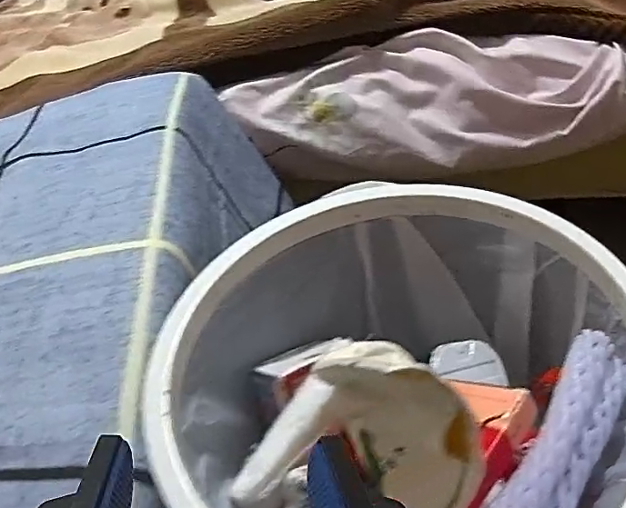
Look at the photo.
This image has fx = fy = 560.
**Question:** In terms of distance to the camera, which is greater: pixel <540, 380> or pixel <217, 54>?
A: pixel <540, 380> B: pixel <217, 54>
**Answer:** B

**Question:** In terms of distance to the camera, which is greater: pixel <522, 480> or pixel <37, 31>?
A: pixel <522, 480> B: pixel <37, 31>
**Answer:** B

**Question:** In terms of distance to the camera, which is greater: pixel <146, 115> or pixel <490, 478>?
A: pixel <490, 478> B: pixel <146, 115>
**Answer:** B

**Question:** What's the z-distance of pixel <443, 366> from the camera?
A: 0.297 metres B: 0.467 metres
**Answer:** A

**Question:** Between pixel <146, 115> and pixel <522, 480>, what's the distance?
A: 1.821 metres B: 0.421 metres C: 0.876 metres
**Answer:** B

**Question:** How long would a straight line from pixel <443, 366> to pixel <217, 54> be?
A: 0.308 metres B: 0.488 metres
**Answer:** B

